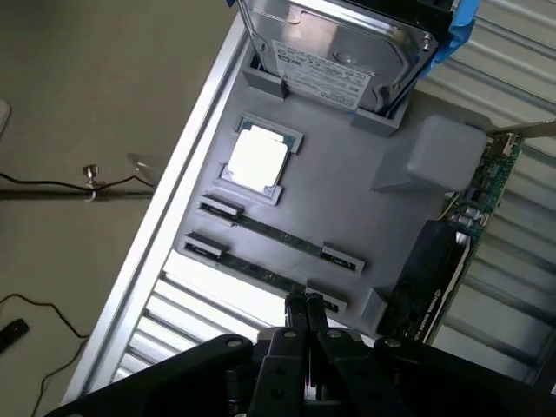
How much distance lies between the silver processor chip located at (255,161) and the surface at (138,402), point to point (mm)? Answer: That's roughly 225 millimetres.
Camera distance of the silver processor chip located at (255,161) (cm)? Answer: 28.2 centimetres or so.
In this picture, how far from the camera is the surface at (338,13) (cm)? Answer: Roughly 14.7 centimetres from the viewpoint.
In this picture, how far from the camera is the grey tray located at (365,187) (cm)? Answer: It's roughly 28.7 centimetres from the lens.
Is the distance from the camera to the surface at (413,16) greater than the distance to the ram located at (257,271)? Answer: Nope
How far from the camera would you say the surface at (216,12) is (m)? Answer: Its depth is about 1.180 metres.
